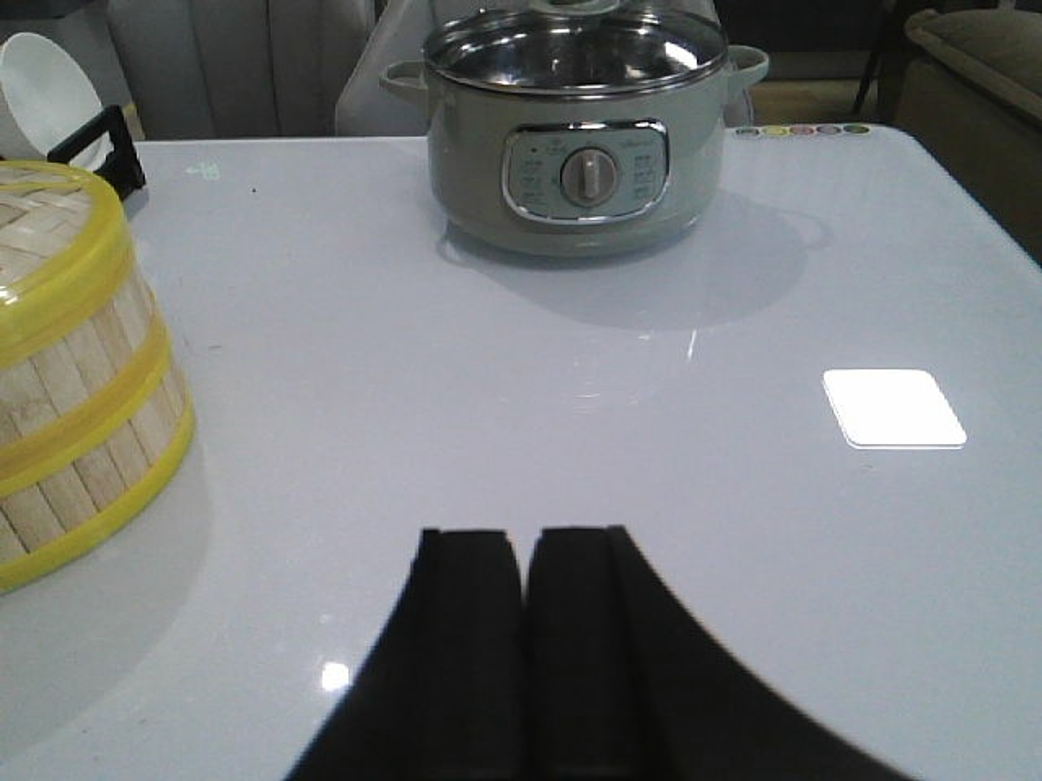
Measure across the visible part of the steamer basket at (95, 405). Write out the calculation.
Real span ~ 19.9 cm
Edges: (96, 178), (96, 544)
Apparent span = 544 - 178 = 366 px
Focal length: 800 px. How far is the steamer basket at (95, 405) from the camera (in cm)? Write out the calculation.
Depth = focal length * real span / apparent span = 800 * 19.9 / 366 = 43.5 cm
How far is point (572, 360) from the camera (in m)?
0.533
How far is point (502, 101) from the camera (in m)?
0.555
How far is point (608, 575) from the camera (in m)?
0.104
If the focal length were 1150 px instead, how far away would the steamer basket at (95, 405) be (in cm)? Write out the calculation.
Depth = focal length * real span / apparent span = 1150 * 19.9 / 366 = 62.5 cm
